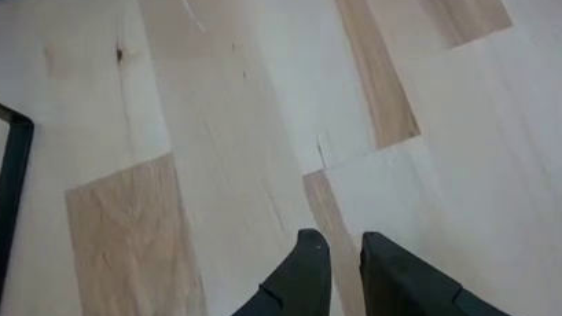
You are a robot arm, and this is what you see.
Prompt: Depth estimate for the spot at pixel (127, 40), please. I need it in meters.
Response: 0.189 m

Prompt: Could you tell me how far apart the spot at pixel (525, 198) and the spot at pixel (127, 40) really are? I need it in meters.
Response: 0.162 m

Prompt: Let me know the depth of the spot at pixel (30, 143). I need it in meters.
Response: 0.186 m

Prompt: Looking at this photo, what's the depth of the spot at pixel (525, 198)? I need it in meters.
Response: 0.137 m

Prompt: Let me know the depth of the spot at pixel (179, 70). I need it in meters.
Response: 0.179 m

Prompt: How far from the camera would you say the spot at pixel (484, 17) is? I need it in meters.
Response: 0.156 m

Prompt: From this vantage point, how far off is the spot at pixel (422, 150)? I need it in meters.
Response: 0.148 m

